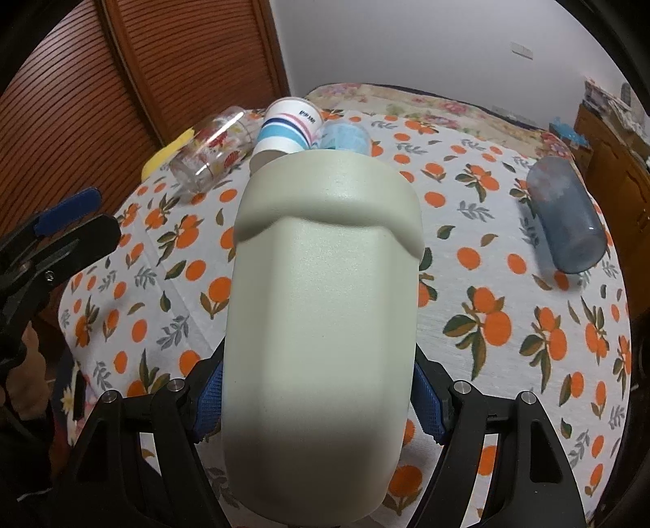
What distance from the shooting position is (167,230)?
0.234 metres

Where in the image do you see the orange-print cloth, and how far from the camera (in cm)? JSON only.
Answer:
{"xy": [508, 325], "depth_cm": 13.6}

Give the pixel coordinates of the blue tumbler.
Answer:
[564,219]

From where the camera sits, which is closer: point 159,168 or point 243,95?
point 159,168

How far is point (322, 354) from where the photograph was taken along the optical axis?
0.219 ft

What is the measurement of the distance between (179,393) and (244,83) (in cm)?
117.8

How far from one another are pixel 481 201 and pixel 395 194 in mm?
177

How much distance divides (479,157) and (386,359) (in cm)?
29.3

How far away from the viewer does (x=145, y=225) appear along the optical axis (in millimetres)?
248

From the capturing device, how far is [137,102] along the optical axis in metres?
0.494

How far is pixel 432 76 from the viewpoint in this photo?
1.337m

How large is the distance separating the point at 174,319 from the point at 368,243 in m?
0.170

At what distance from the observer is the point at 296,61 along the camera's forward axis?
5.356ft

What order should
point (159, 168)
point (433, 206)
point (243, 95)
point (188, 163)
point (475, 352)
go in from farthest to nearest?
point (243, 95) > point (159, 168) > point (188, 163) > point (433, 206) > point (475, 352)

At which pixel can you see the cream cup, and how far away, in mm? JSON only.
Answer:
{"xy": [320, 304], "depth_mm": 71}

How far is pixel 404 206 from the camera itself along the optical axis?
85mm

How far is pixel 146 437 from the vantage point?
0.123m

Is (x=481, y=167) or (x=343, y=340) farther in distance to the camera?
(x=481, y=167)

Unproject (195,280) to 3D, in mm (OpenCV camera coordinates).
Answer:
(-103, 10, 192)

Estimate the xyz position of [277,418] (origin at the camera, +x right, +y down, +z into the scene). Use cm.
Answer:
(-1.2, 4.3, 6.2)
